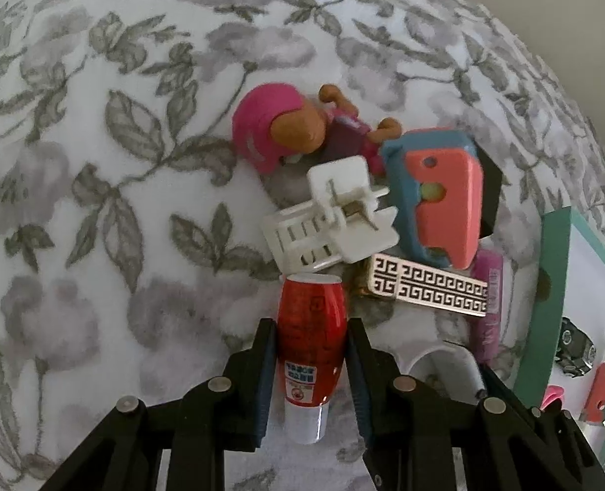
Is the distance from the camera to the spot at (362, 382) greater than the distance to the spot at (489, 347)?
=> No.
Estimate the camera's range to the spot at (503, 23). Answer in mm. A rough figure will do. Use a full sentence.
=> Looking through the camera, the spot at (503, 23) is about 265mm away.
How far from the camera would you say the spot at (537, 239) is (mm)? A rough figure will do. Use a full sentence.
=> The spot at (537, 239) sits 189mm from the camera.
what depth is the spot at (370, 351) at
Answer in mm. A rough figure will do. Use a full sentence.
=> The camera is separated from the spot at (370, 351) by 95mm.
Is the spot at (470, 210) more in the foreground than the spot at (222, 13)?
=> Yes.
